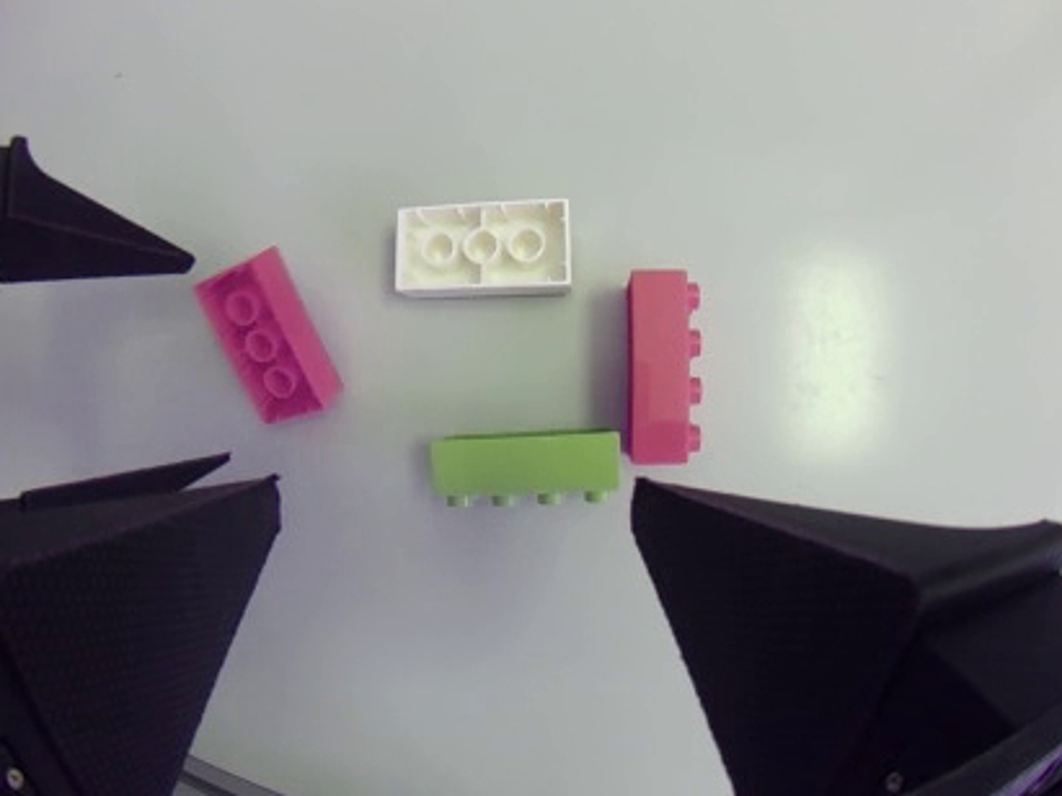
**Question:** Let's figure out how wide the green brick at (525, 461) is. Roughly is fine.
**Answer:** 21 millimetres

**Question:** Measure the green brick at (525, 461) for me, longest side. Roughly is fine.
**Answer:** 63 millimetres

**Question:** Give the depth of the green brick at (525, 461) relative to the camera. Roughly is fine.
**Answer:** 188 millimetres

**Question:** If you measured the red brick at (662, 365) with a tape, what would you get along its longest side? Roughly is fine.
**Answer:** 63 millimetres

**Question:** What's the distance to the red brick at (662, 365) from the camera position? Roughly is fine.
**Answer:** 181 millimetres

